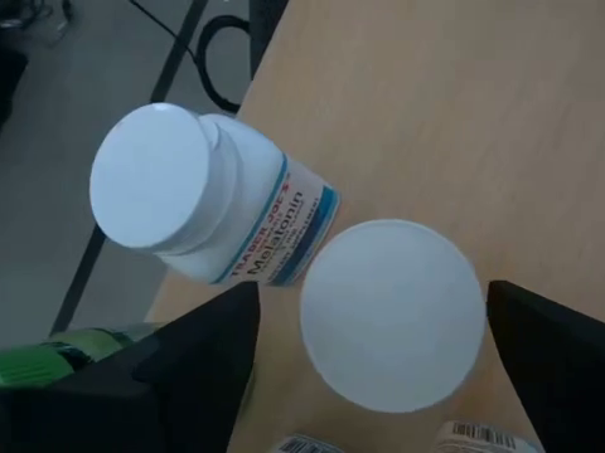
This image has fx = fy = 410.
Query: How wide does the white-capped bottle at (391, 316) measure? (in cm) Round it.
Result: Somewhere near 4 centimetres.
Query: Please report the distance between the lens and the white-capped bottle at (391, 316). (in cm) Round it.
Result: 9 centimetres from the camera.
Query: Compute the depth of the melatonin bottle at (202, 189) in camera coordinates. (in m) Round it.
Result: Maybe 0.09 metres.
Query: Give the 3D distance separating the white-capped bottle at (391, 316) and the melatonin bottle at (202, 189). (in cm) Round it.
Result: 5 centimetres or so.
